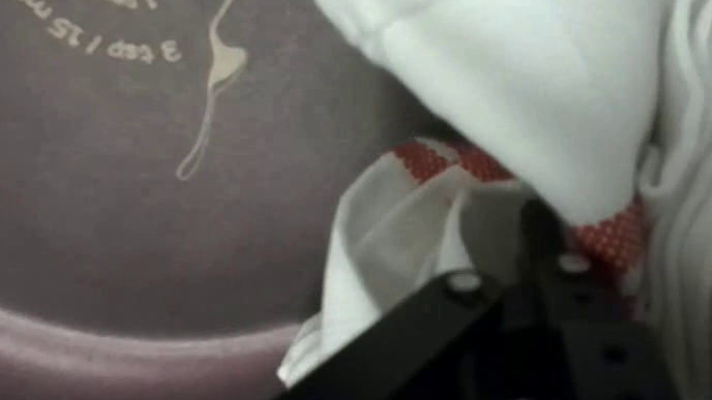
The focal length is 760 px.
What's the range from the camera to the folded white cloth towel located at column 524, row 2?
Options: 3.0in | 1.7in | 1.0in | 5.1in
5.1in
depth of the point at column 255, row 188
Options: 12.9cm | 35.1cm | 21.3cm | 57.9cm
21.3cm
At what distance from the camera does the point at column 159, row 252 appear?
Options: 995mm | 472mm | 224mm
224mm
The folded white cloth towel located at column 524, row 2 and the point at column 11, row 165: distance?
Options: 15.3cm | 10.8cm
15.3cm
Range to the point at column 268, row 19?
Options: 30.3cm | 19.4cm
19.4cm
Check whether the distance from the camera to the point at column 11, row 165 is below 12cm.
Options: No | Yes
No
